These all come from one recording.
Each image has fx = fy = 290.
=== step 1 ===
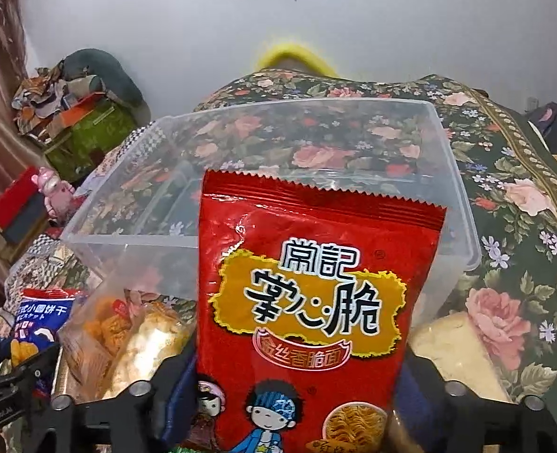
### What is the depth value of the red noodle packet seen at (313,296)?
Estimated at 8.9 centimetres.

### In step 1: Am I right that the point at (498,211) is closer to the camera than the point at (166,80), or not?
Yes.

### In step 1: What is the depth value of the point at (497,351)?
12.3 centimetres or so.

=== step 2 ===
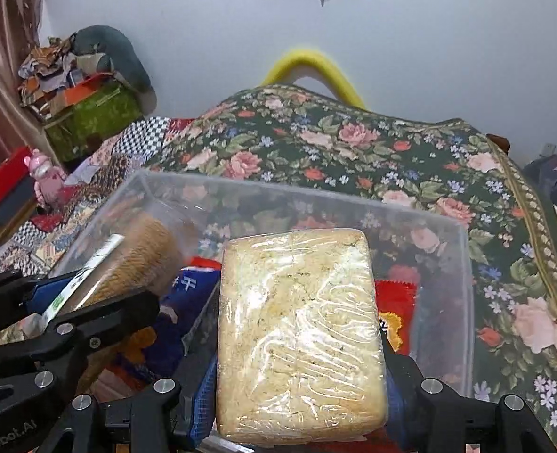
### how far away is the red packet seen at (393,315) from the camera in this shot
Estimated at 16.7 centimetres.

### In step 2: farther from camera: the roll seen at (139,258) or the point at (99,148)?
Probably the point at (99,148).

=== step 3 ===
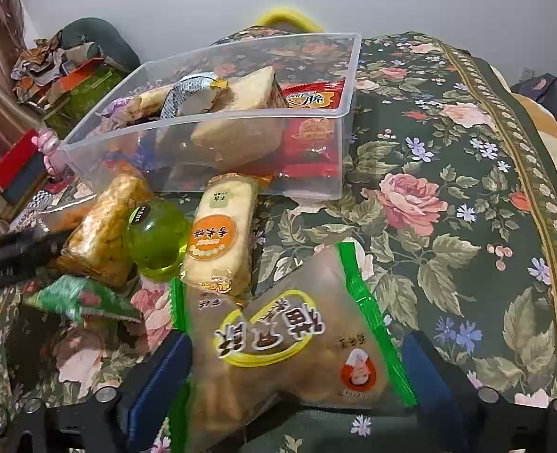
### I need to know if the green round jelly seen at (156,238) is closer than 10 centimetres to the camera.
No.

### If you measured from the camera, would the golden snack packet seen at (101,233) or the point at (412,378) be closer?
The point at (412,378).

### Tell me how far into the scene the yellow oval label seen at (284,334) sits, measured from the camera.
The yellow oval label seen at (284,334) sits about 10.0 centimetres away.

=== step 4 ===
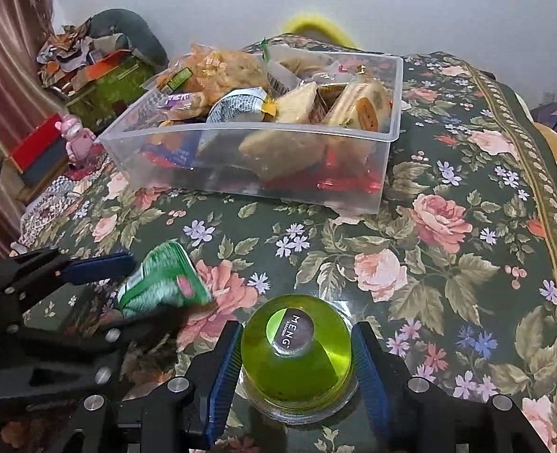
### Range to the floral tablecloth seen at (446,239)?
The floral tablecloth seen at (446,239) sits about 17.6 centimetres away.

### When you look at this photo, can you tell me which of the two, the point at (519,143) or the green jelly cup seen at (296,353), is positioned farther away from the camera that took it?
The point at (519,143).

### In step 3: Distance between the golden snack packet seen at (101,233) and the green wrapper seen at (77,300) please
It comes to 5.4 centimetres.

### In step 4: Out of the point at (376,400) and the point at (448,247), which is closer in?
Going with the point at (376,400).

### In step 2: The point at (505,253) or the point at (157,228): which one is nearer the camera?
That's the point at (157,228).

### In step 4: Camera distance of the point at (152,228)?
Looks like 23.6 centimetres.

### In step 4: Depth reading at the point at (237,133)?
I'd say 18.7 centimetres.

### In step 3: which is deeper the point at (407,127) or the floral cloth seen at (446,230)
The point at (407,127) is farther.

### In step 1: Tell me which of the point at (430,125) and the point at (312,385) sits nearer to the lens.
That would be the point at (312,385).

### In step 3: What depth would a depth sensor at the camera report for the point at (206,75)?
Maybe 19.7 centimetres.

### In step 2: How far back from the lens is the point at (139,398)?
I'd estimate 6.4 centimetres.

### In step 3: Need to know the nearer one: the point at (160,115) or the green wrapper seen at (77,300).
The green wrapper seen at (77,300), I think.

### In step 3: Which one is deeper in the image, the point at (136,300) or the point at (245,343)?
The point at (136,300), I'd say.

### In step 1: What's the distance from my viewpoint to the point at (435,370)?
Somewhere near 7.5 centimetres.

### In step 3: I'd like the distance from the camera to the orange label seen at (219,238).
Looks like 15.6 centimetres.

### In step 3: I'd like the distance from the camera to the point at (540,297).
It's about 11.2 centimetres away.

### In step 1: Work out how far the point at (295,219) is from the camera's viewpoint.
The point at (295,219) sits about 9.6 centimetres away.

